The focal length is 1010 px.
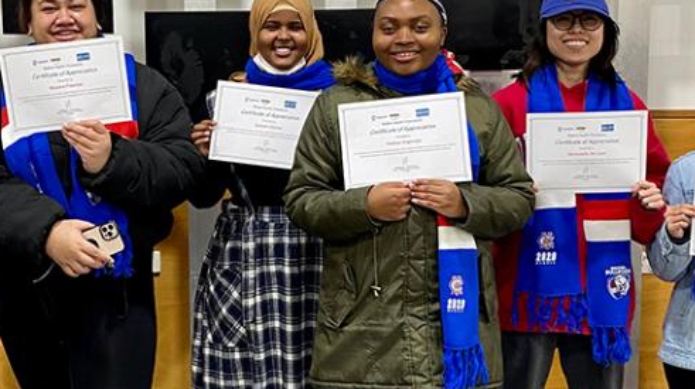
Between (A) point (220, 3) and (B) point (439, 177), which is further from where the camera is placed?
(A) point (220, 3)

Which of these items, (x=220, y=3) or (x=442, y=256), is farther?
(x=220, y=3)

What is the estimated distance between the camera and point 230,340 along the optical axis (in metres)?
2.93

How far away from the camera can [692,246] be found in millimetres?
2755

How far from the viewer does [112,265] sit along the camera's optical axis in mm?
2589

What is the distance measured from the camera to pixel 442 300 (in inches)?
101

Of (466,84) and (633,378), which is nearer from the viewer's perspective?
(466,84)

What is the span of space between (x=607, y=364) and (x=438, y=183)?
34.0 inches

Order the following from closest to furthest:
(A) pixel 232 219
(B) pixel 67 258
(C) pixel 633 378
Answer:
(B) pixel 67 258, (A) pixel 232 219, (C) pixel 633 378

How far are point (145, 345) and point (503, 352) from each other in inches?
42.3

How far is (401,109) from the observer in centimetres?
258

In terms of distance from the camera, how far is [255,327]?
2893 mm

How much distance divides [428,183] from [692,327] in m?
0.84

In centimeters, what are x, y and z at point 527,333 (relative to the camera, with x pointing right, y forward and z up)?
(52, 301, -41)

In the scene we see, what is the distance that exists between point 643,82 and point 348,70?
156 centimetres

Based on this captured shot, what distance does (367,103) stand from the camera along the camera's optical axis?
258 cm

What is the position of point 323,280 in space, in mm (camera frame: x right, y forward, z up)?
(-64, 2664, -227)

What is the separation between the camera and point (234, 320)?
2918 millimetres

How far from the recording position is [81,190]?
8.60 ft

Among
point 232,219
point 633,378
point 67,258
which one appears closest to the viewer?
point 67,258

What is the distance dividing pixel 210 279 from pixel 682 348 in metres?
1.33

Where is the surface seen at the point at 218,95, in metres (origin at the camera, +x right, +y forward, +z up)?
(-0.37, 2.86, 0.28)

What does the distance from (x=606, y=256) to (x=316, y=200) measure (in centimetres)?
96
